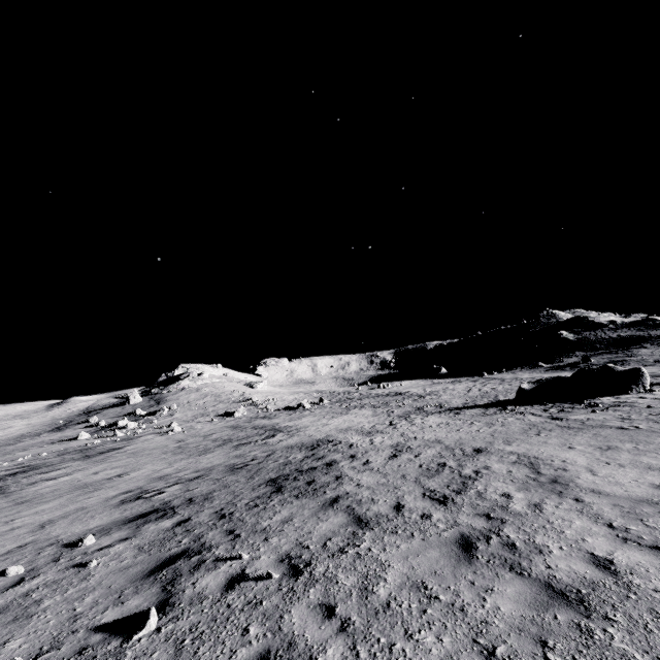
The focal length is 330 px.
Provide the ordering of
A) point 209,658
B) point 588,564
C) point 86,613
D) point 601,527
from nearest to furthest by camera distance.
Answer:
point 209,658, point 588,564, point 86,613, point 601,527

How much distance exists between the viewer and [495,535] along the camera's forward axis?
242 inches

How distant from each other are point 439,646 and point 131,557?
263 inches

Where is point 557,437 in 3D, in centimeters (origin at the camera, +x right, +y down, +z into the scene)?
(931, 441, 1351)

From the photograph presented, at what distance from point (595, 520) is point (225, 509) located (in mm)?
8877

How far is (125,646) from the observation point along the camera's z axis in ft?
14.6

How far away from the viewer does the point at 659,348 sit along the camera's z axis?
5956cm

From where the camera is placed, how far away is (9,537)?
372 inches

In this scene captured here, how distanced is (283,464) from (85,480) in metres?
10.6

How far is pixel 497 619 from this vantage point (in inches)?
160

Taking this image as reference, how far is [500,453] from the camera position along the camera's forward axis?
12.2 m

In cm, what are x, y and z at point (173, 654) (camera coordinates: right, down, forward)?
(-198, 411, 418)

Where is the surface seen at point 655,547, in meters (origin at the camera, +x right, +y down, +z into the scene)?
(5.08, 3.39, 5.15)

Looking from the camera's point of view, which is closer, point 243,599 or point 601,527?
point 243,599

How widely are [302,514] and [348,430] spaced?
50.7ft

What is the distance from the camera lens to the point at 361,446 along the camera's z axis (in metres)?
17.1

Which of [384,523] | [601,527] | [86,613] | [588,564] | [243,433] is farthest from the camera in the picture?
[243,433]

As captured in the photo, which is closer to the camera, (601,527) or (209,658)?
(209,658)

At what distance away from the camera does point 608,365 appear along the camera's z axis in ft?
88.2

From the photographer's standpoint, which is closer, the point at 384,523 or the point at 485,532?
the point at 485,532

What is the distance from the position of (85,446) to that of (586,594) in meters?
44.2

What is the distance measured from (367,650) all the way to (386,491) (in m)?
5.81

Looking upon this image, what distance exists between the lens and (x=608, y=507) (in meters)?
6.69
